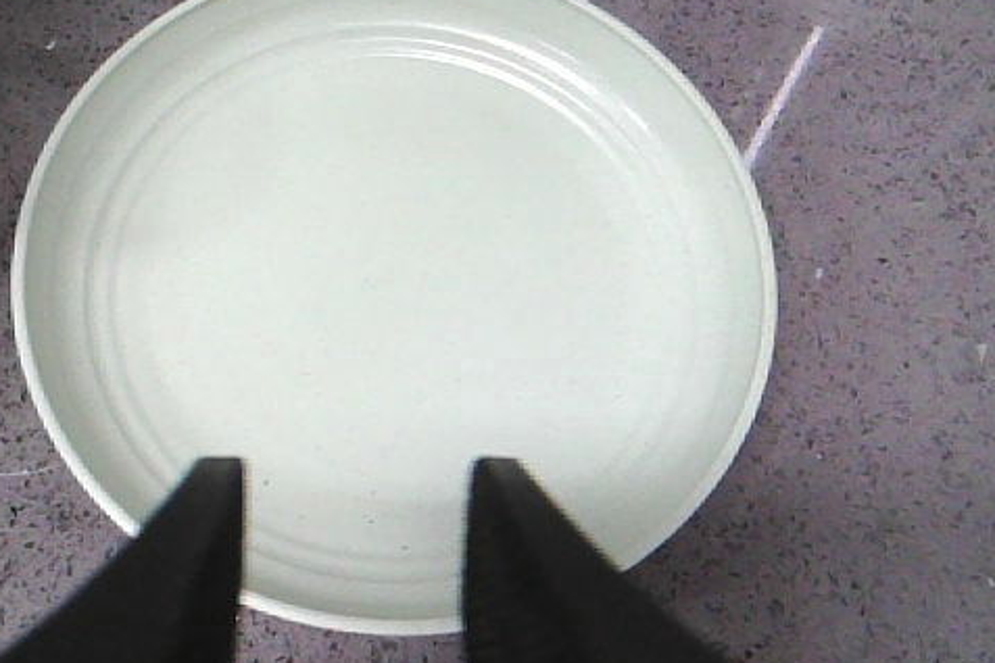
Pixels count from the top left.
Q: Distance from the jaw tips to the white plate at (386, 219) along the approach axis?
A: 18.6 cm
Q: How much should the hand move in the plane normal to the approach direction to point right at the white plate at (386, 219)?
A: right 1.0 cm and down 2.1 cm
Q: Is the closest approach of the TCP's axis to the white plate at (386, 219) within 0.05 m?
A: yes
